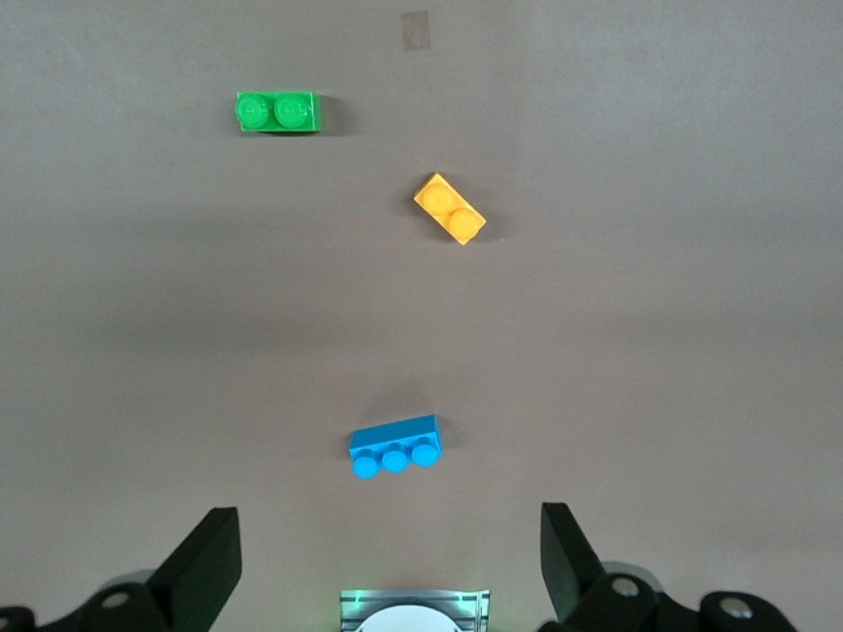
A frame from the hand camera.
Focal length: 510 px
The block at x=437, y=196 - right of the hand or not? (Y/N)
Answer:
Y
How far away along the pointing direction is the block at x=437, y=196 from the gripper fingertips? Round it.
Answer:
12 in
What's the image-vertical offset of the block at x=437, y=196 from the gripper's line in the wrist camera? Round it.
Answer:
Up by 6 in
